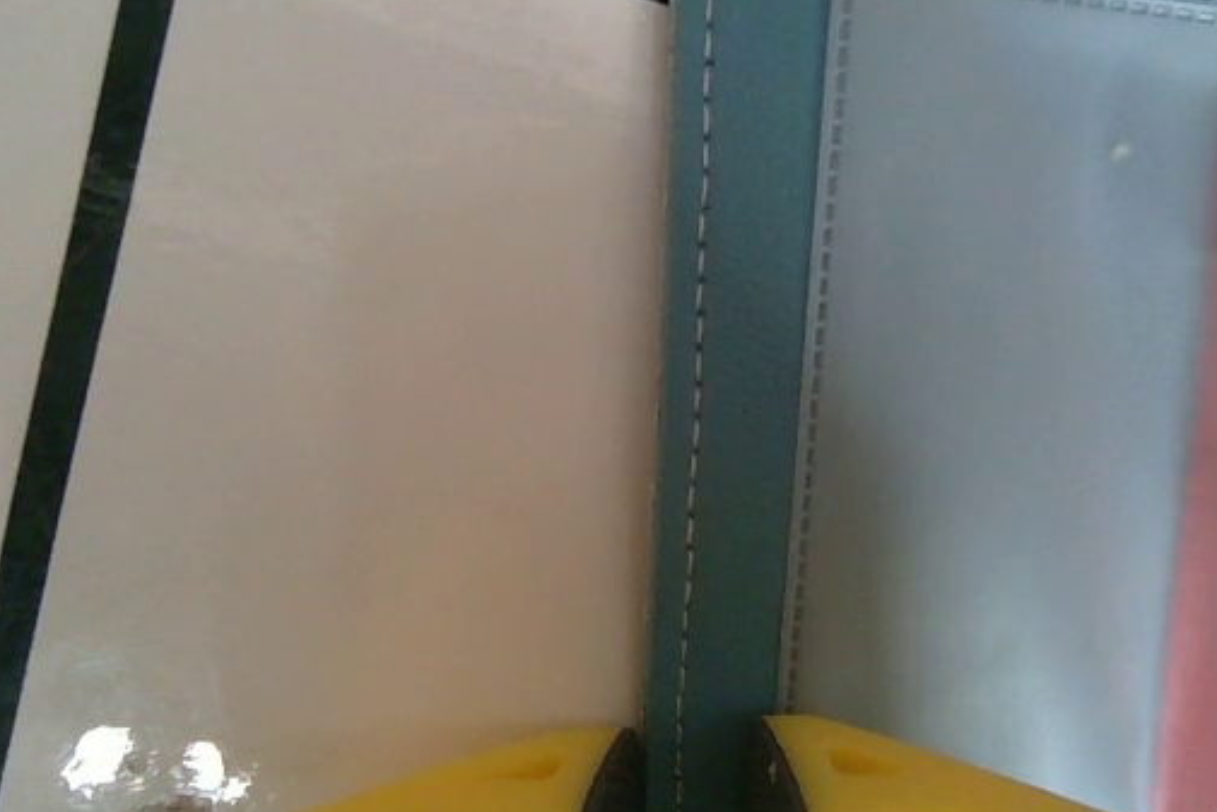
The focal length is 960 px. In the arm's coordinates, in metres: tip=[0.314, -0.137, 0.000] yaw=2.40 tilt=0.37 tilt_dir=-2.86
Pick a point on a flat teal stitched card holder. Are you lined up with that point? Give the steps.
Flat teal stitched card holder: at (745, 302)
Going straight down, the gripper lands at: (694, 752)
Gap right in the picture ≈ 0.004 m
Gap up in the picture ≈ 0.044 m
Picture right, in the arm's axes = (cos(yaw), sin(yaw)) = (cos(2.40), sin(2.40)) = (-0.737, 0.675)
Picture up, in the arm's axes = (-sin(yaw), cos(yaw)) = (-0.675, -0.737)
Move = gap right × picture right + gap up × picture up = 0.004 × (-0.737, 0.675) + 0.044 × (-0.675, -0.737) = (-0.033, -0.030) m
Goal = tip + move = (0.314, -0.137) + (-0.033, -0.030) = (0.281, -0.167) m
Distance to move = √((-0.033)² + (-0.030)²) = 0.045 m
Lined up (within 0.02 m)? 0.045 ≥ 0.02, so no
